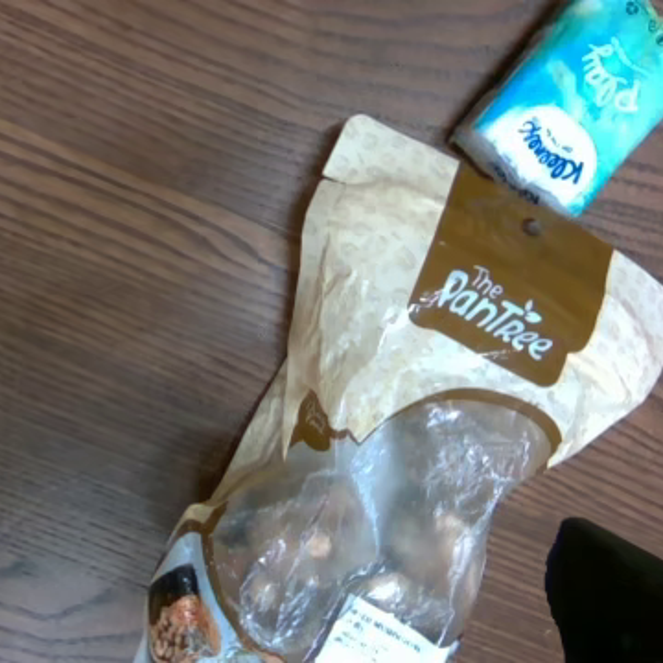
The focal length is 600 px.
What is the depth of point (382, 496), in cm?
21.7
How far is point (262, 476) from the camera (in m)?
0.23
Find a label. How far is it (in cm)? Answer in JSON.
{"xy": [509, 291], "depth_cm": 20.4}
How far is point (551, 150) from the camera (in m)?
0.21
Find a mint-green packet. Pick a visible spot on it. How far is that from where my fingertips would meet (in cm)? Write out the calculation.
Where the fingertips would meet: at (253, 544), depth ≈ 9.5 cm
Mint-green packet: at (612, 65), depth ≈ 20.7 cm
Ahead = object depth − fingertip depth = 20.7 − 9.5 = 11.2 cm
Right of the fingertips ≈ 12.4 cm
Down from the fingertips ≈ -12.7 cm
Total distance = √(ahead² + right² + down²) = √(11.2² + 12.4² + (-12.7)²) = 21.0 cm
